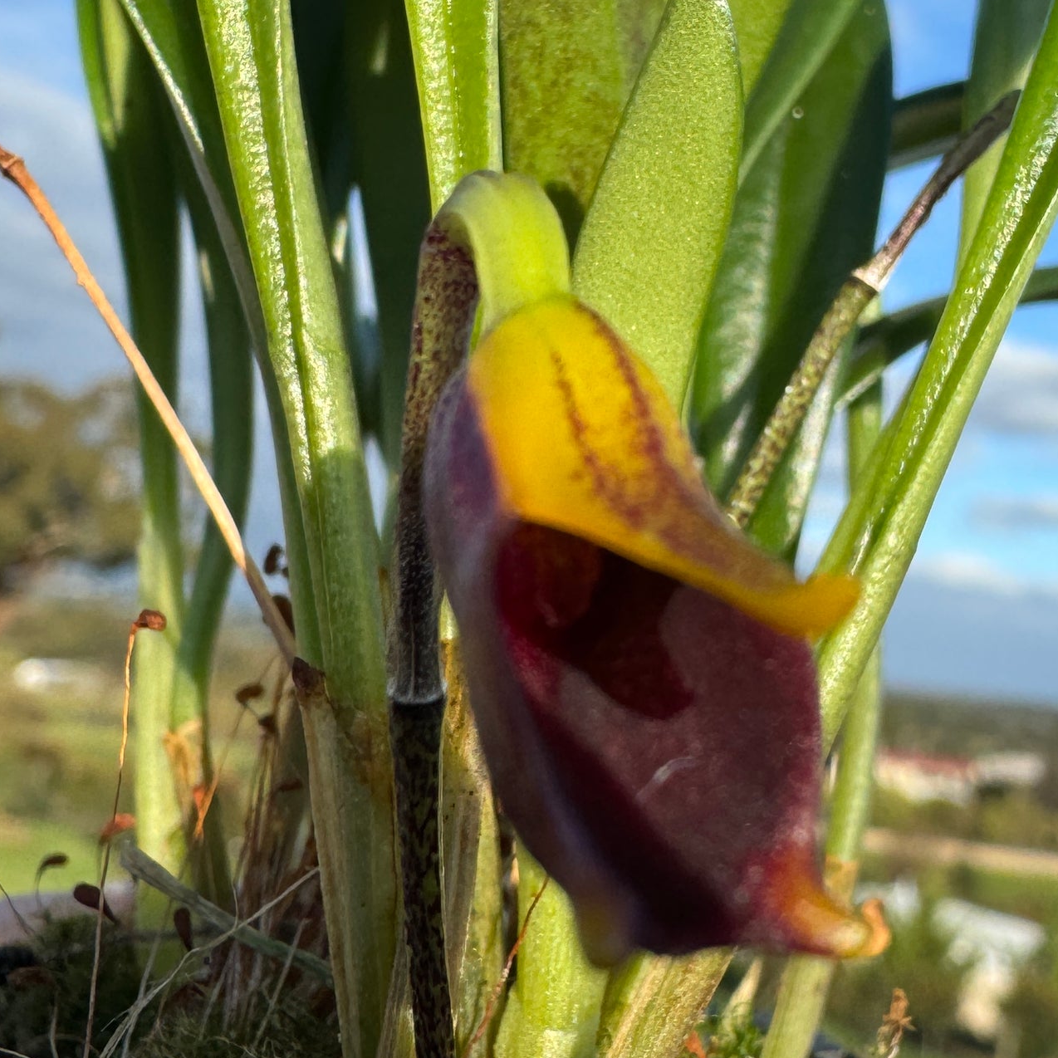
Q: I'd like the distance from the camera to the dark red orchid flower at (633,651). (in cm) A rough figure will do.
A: 11 cm
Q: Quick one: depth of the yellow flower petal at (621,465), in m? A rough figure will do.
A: 0.10 m
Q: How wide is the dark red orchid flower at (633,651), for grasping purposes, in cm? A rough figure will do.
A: 2 cm
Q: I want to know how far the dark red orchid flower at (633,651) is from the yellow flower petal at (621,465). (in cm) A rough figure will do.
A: 1 cm
